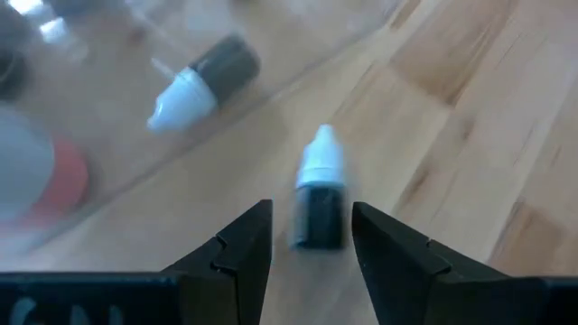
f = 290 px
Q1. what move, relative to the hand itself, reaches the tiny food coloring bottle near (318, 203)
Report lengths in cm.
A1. 0.0 centimeters right, 0.5 centimeters up, 0.1 centimeters forward

